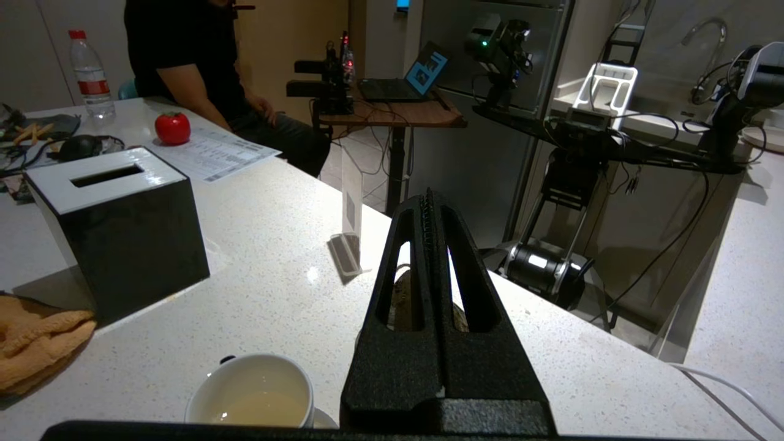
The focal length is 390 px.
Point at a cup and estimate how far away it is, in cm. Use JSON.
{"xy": [250, 392], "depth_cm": 31.8}
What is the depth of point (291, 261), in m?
0.588
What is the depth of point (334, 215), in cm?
70.7
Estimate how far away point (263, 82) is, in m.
2.763
